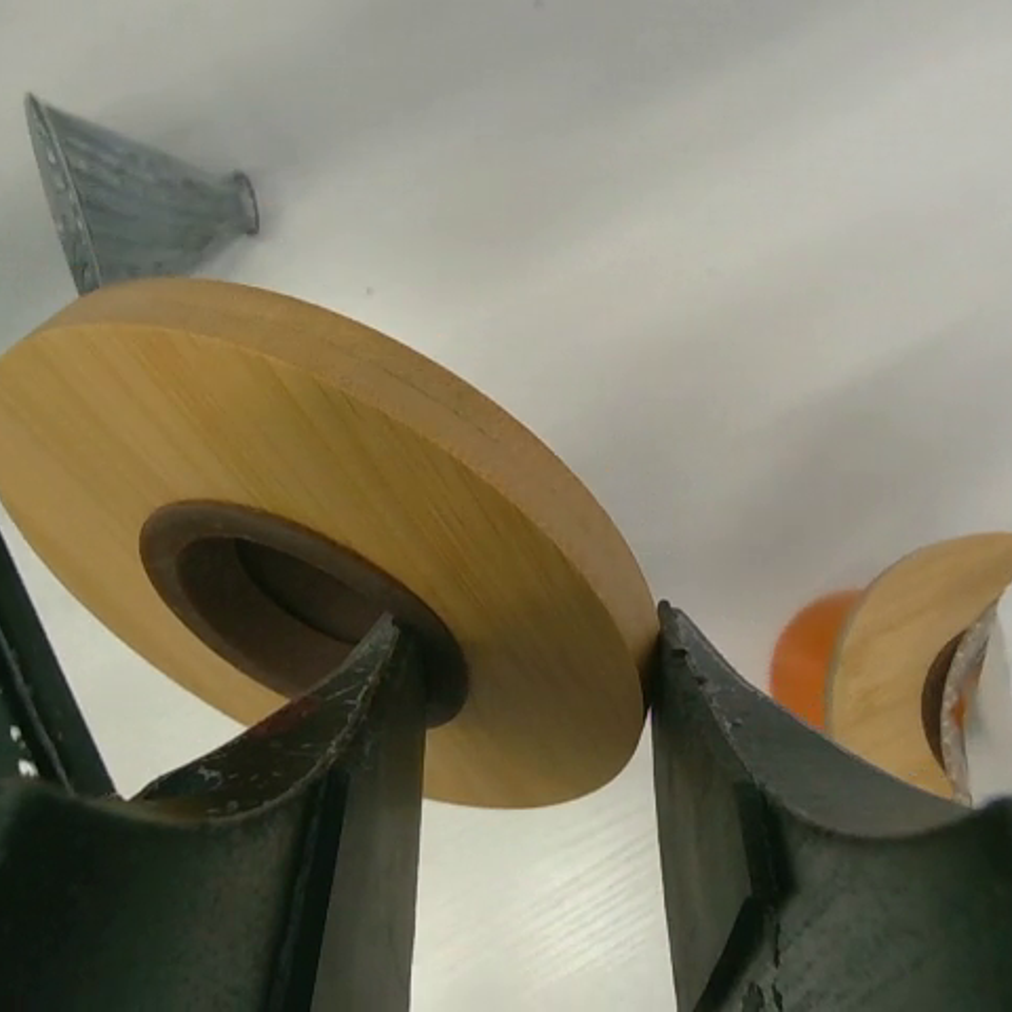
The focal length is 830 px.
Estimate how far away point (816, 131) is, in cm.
44.6
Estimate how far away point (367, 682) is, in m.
0.103
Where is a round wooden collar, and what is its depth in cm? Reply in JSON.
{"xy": [241, 473], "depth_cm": 11.4}
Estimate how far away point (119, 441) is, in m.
0.117
